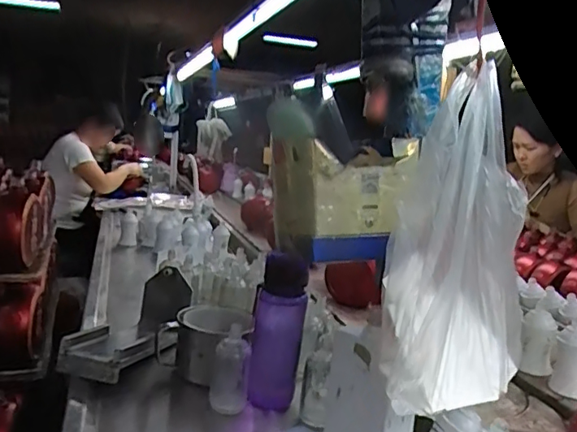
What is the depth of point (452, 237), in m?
0.467
